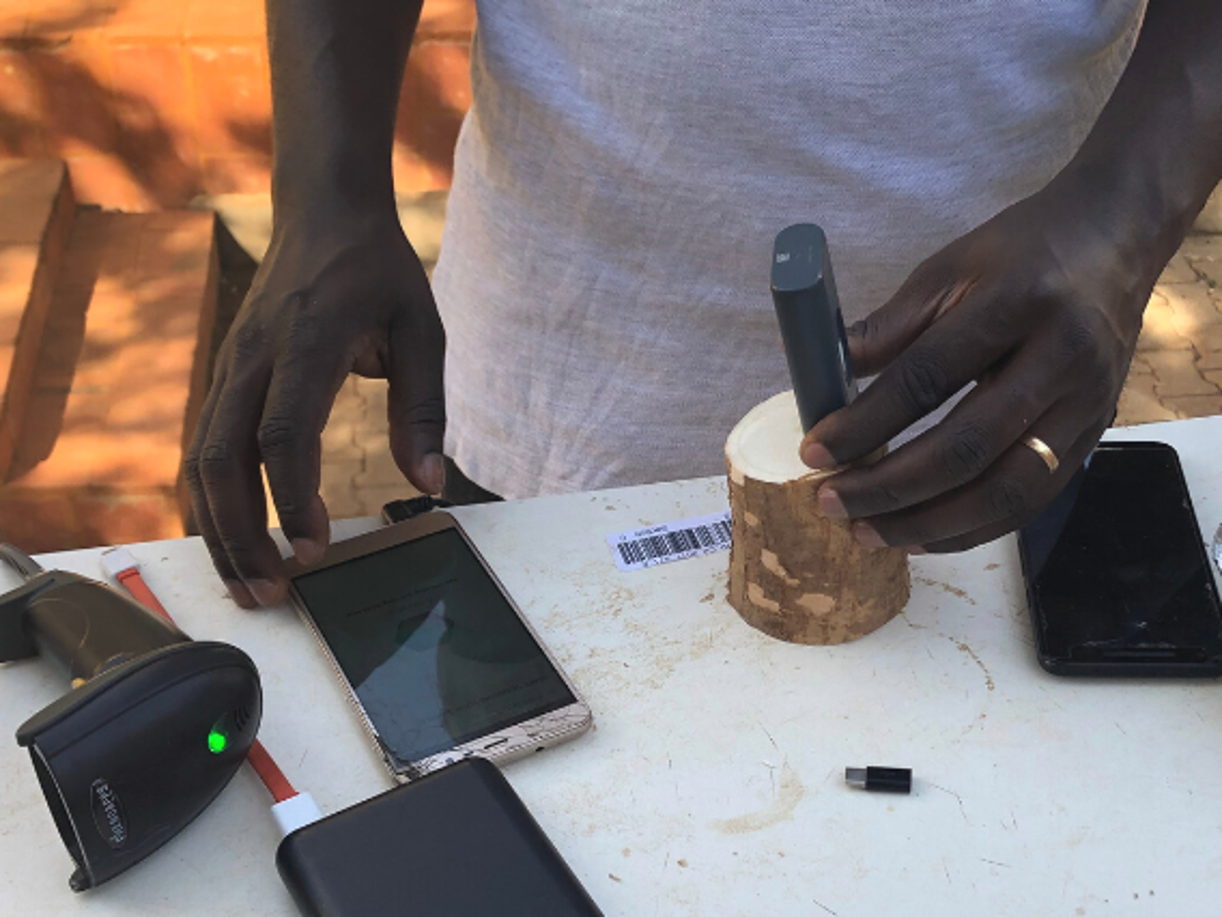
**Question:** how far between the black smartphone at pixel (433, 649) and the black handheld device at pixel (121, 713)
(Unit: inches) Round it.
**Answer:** Approximately 6 inches

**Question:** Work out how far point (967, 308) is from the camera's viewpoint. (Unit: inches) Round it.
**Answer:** Approximately 32 inches

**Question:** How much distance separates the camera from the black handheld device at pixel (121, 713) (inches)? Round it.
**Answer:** Approximately 31 inches

